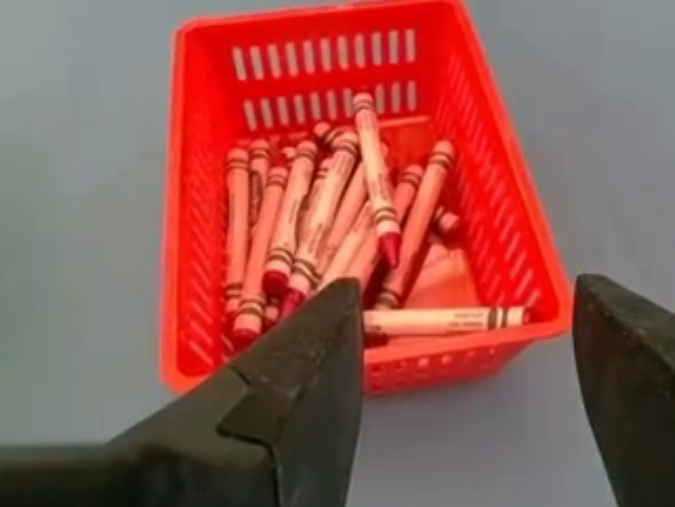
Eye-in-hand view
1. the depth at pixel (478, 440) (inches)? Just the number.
8.9
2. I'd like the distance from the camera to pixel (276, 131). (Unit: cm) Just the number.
29.3
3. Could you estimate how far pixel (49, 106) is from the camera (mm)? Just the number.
327
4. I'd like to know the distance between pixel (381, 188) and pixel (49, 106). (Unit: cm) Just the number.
17.6
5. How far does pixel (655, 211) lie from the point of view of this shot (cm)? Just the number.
26.7
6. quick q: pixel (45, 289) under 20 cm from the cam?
No.
